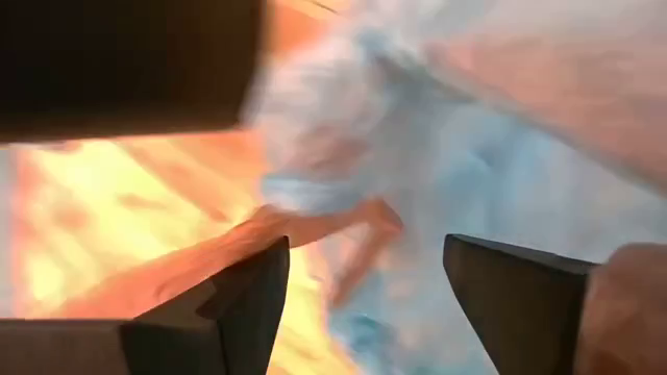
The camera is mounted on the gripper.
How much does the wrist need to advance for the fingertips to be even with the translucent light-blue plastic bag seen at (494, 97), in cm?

In the gripper's forward direction, the gap from the tips to the translucent light-blue plastic bag measures 15.4cm.

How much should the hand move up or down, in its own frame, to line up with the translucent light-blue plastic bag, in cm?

Relative to where the jaws point in the wrist view, the translucent light-blue plastic bag is 3.3cm up.

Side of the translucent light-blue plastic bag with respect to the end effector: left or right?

With respect to the fingers, the translucent light-blue plastic bag is located on the right.

